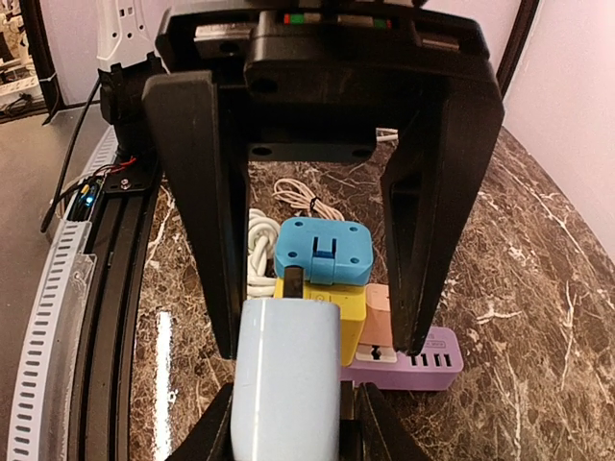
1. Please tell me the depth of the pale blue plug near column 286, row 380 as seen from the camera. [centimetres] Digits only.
7
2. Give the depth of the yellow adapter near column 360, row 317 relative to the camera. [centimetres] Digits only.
19
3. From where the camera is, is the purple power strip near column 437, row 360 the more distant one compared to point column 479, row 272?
no
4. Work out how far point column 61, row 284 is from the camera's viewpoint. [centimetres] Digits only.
29
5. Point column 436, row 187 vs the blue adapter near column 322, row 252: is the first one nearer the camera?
yes
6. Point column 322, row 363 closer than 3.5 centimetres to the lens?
no
